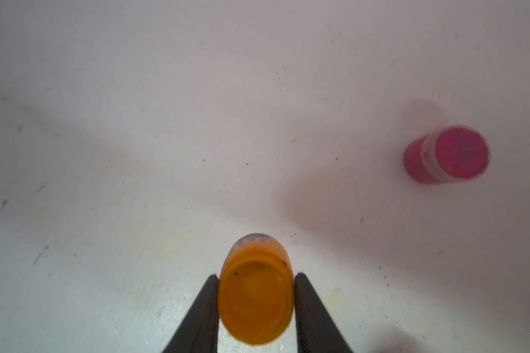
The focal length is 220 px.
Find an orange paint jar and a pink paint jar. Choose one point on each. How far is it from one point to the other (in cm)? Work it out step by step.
Orange paint jar: pixel (257, 276), depth ≈ 9.2 cm
Pink paint jar: pixel (448, 157), depth ≈ 13.8 cm
Difference across the image ≈ 12.6 cm
Depth difference = 13.8 - 9.2 = 4.6 cm
Straight-line distance = √(difference across the image² + depth difference²) = √(12.6² + 4.6²) = 13.4 cm
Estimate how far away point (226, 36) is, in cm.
20.2
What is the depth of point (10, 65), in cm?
21.6
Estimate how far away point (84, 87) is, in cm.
20.5
